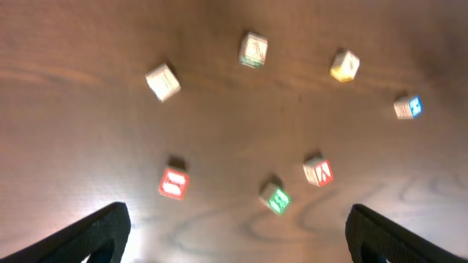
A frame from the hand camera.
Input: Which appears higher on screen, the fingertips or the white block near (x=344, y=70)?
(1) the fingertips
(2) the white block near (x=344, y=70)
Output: (2)
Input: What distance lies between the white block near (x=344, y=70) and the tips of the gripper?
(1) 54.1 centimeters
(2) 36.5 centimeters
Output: (2)
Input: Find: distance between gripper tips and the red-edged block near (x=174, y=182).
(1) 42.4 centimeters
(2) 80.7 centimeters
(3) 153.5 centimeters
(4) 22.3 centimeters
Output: (4)
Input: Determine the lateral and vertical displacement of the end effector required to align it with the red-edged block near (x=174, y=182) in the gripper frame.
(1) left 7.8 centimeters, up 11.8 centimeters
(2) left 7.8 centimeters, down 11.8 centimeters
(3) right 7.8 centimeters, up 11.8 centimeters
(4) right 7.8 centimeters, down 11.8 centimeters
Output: (2)
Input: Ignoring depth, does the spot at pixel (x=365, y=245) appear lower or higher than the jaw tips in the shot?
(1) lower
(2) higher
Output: (1)
